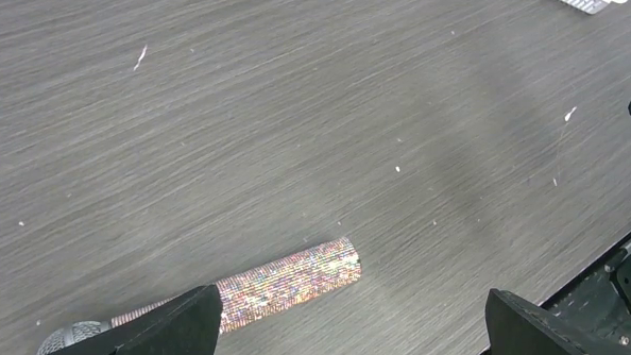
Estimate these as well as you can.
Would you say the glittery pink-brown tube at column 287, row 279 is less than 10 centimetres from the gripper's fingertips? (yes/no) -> No.
